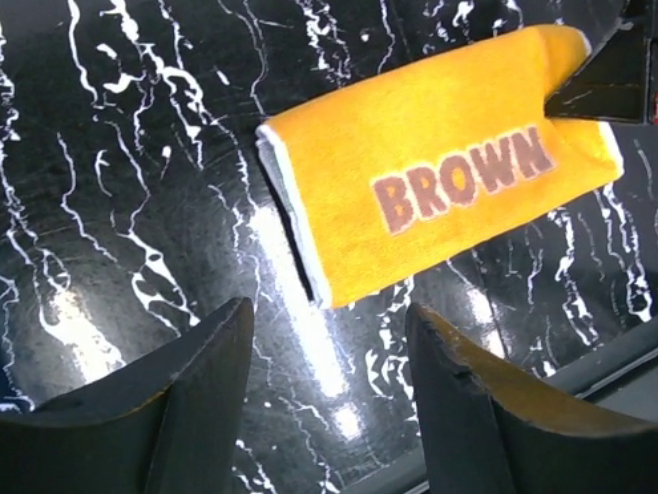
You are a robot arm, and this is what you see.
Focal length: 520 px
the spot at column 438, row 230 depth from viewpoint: 35 cm.
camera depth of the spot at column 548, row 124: 38 cm.
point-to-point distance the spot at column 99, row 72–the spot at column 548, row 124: 31 cm.
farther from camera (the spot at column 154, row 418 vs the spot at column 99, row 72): The spot at column 99, row 72.
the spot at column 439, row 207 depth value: 35 cm.
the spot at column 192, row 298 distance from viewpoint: 33 cm.
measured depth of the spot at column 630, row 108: 34 cm.
